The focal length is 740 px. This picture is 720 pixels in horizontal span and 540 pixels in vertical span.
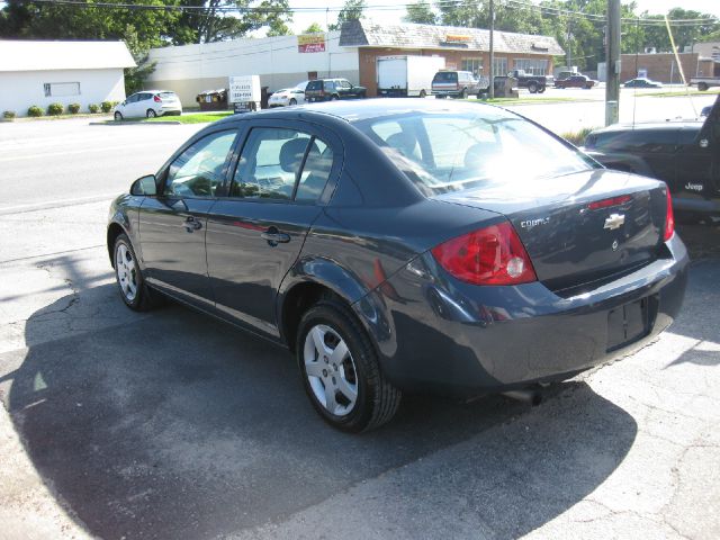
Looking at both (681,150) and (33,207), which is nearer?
(681,150)

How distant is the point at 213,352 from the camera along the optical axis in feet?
16.9

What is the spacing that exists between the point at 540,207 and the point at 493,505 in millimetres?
1333

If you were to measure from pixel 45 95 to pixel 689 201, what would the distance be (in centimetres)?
5206

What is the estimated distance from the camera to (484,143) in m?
4.14

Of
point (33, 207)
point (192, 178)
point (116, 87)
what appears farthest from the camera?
point (116, 87)

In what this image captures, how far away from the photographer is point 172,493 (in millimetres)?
3369

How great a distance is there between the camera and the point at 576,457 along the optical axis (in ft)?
11.5

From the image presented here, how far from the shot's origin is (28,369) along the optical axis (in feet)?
16.3

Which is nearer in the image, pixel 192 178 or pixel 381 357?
pixel 381 357

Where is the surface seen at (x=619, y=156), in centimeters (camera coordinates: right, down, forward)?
(267, -116, 756)

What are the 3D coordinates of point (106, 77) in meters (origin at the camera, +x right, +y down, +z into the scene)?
(-18.71, -14.23, 54.22)

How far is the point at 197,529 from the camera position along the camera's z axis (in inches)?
121

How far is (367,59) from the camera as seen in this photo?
54000 mm

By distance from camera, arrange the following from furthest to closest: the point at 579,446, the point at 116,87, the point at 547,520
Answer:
1. the point at 116,87
2. the point at 579,446
3. the point at 547,520

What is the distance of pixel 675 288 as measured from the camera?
3.81m

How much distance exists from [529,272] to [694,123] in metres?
5.11

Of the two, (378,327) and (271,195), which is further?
(271,195)

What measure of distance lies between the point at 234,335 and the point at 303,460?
203cm

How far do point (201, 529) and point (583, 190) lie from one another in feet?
7.76

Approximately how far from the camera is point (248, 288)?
4328 millimetres

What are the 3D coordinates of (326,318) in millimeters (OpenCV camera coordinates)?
(-167, 247, 3705)

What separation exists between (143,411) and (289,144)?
69.2 inches
